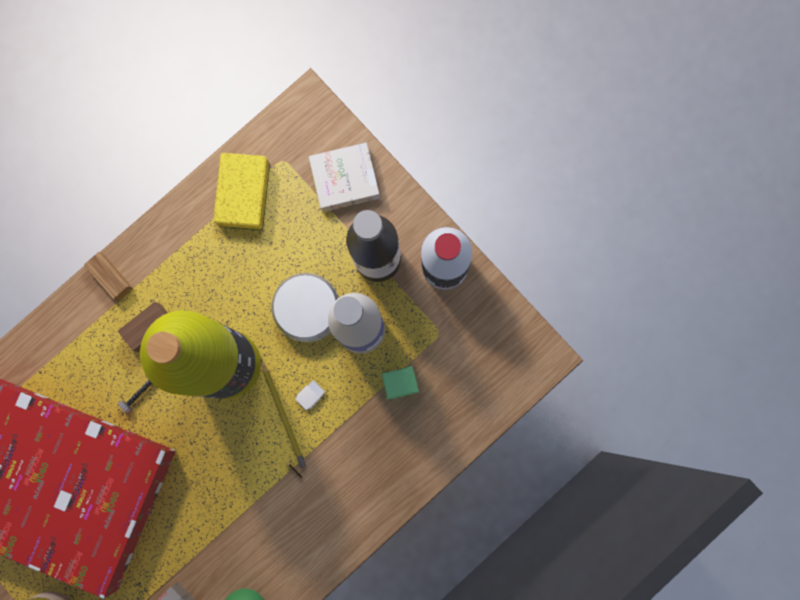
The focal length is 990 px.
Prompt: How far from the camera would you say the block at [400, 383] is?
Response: Depth: 1.22 metres.

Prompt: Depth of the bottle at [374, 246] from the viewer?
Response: Looks like 1.09 metres.

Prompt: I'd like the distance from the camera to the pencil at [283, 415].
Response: I'd estimate 1.24 metres.

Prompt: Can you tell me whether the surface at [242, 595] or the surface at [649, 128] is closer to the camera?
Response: It looks like the surface at [242, 595] is nearer.

